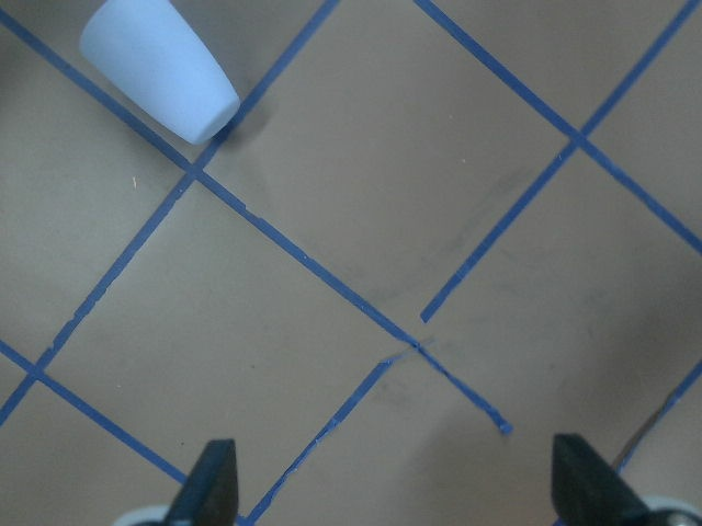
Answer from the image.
- further back: the spot at <314, 73> or the spot at <159, 83>: The spot at <314, 73>.
- depth at the spot at <307, 406>: 47.5 cm.
- depth to the spot at <27, 26>: 43.2 cm.
